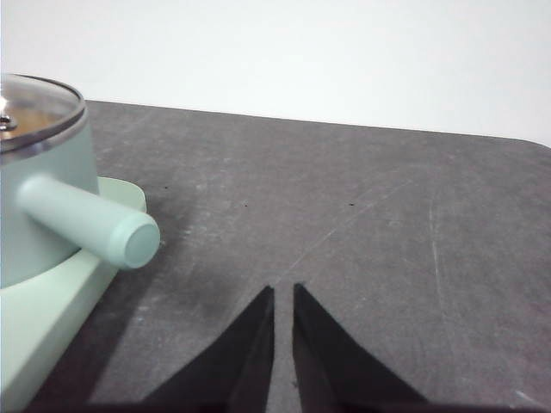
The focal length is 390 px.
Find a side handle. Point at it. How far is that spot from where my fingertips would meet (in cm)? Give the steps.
Where the fingertips would meet: at (285, 298), depth ≈ 12.3 cm
Side handle: at (87, 224), depth ≈ 20.4 cm
Ahead = object depth − fingertip depth = 20.4 − 12.3 = 8.1 cm
Right of the fingertips ≈ -10.3 cm
Down from the fingertips ≈ -2.0 cm
Straight-line distance = √(ahead² + right² + down²) = √(8.1² + (-10.3)² + (-2.0)²) = 13.3 cm
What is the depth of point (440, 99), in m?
0.69
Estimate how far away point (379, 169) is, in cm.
56.4
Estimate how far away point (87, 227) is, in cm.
20.3
